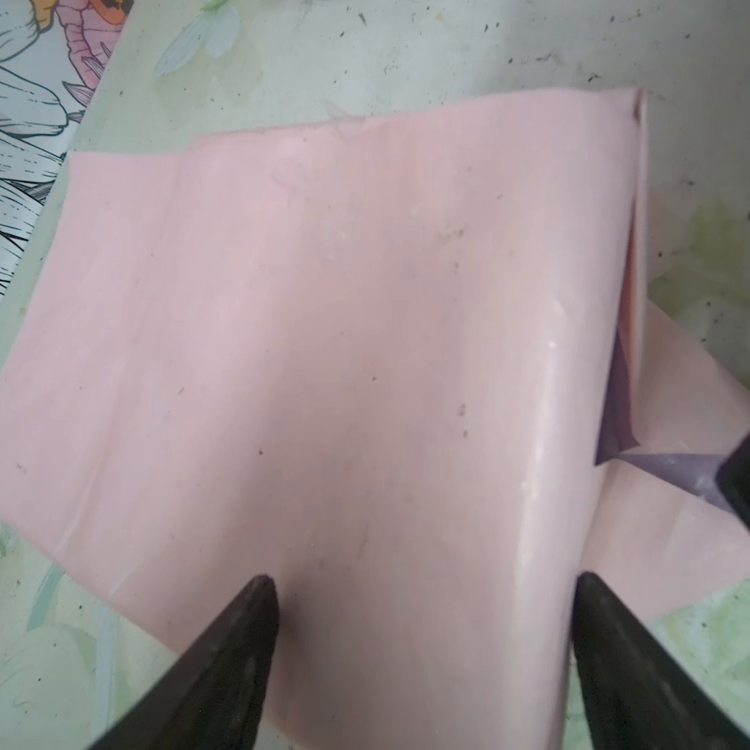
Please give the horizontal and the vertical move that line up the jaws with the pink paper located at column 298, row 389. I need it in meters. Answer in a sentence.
0.030 m to the left and 0.037 m up should do it.
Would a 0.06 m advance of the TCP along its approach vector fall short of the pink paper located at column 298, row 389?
no
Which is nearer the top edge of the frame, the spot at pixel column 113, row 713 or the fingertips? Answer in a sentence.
The fingertips are closer to the top edge than the spot at pixel column 113, row 713.
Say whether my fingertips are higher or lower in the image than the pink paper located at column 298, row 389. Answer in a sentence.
In the image, the fingertips appear lower than the pink paper located at column 298, row 389.
